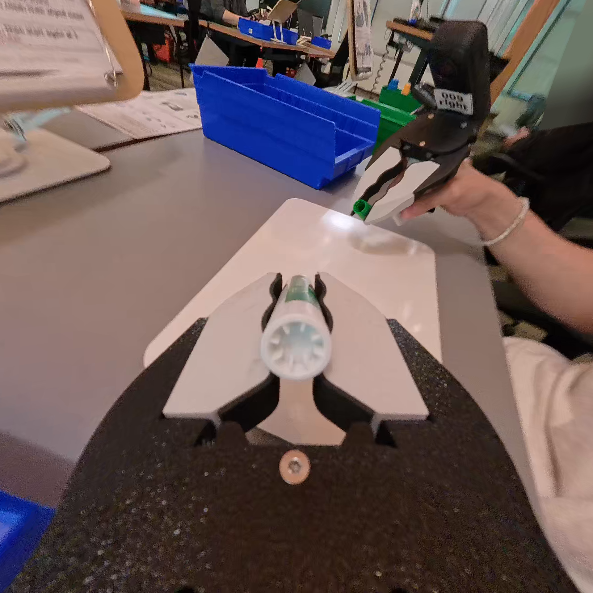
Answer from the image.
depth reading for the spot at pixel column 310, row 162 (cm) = 40.4
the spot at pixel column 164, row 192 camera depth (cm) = 33.2
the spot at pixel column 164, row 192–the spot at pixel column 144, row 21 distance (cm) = 194.6
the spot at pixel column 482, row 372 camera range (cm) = 23.4
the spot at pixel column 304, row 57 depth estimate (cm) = 348.8
